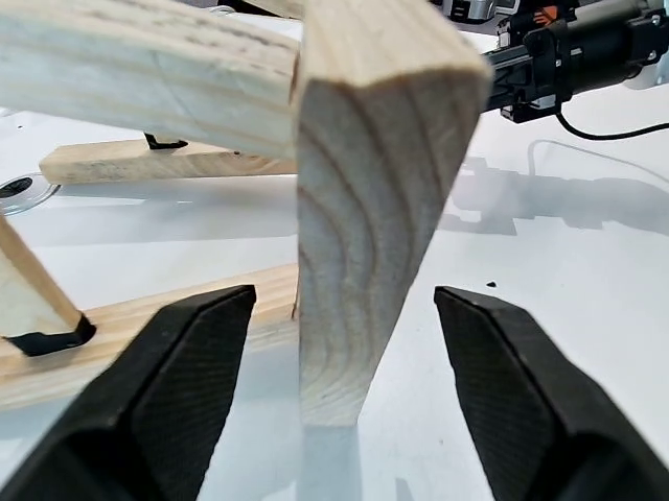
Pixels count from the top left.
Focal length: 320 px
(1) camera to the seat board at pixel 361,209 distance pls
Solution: 6.2 centimeters
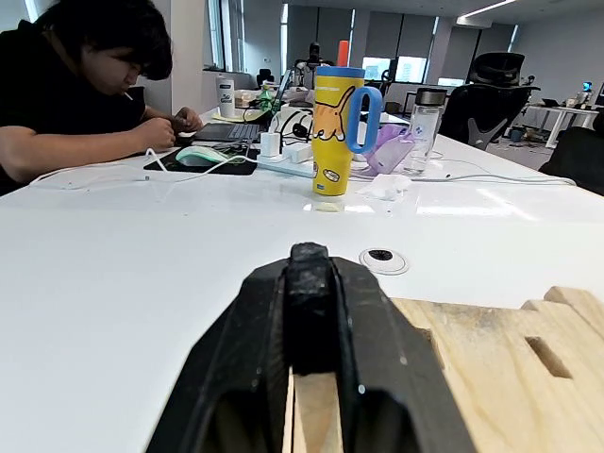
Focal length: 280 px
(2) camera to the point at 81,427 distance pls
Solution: 15.6 centimeters
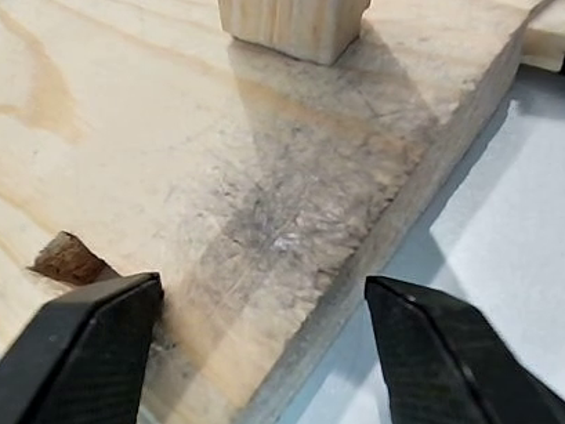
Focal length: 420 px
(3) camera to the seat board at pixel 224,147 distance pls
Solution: 11.4 centimeters
